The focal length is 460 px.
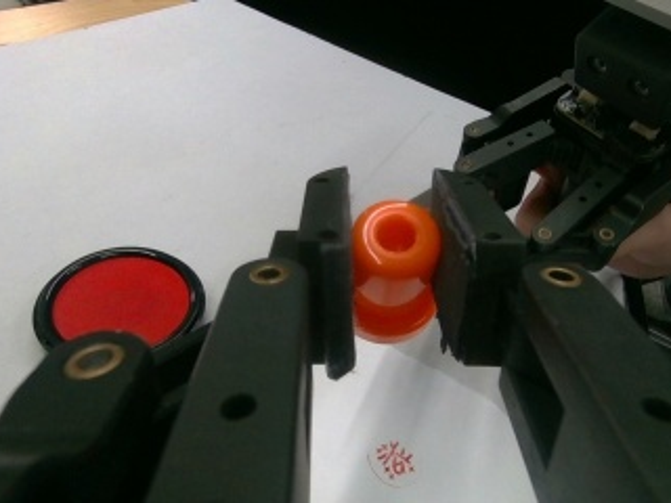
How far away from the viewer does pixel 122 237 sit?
249 millimetres

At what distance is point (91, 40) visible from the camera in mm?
397

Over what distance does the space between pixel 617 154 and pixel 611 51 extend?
0.041 m

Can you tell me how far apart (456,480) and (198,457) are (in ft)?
0.585

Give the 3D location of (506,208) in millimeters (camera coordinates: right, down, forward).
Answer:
(87, -22, 226)

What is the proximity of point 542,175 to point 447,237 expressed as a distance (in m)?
0.164

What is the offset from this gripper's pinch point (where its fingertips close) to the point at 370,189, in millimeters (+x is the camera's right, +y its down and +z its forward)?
(15, -41, 225)

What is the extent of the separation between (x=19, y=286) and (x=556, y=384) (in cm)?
23.4

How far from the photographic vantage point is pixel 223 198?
290 mm

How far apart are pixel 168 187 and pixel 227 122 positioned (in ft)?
0.306

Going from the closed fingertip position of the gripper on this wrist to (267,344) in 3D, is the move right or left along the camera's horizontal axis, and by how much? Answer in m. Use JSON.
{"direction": "left", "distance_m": 0.019}

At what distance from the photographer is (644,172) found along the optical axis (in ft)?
0.575

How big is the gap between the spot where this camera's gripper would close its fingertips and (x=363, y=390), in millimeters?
127

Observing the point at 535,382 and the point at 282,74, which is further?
the point at 282,74

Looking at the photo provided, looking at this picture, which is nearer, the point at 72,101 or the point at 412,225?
the point at 412,225

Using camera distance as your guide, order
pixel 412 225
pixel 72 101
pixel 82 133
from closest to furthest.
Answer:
1. pixel 412 225
2. pixel 82 133
3. pixel 72 101

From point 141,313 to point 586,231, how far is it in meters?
0.189

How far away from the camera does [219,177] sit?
304 millimetres

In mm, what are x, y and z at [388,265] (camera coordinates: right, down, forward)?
(11, 3, 94)

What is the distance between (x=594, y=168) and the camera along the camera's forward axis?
0.188m

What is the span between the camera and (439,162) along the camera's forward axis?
15.12 inches

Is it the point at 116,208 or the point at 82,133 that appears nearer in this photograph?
the point at 116,208

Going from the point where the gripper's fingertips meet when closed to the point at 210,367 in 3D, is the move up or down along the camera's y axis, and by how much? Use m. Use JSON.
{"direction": "down", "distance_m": 0.019}

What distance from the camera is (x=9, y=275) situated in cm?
21.8

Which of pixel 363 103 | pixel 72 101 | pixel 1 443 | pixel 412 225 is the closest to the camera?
pixel 1 443

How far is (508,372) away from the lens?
0.080m

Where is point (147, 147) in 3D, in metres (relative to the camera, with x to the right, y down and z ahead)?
(-0.125, -0.069, 0.310)
